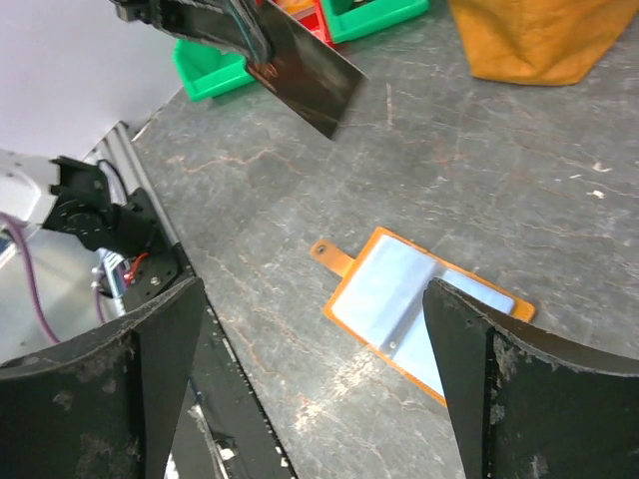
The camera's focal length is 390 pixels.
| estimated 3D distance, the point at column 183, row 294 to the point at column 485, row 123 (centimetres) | 36 |
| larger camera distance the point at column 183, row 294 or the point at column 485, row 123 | point at column 485, row 123 |
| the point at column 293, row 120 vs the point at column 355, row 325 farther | point at column 293, row 120 |
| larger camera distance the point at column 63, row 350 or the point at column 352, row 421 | point at column 352, row 421 |
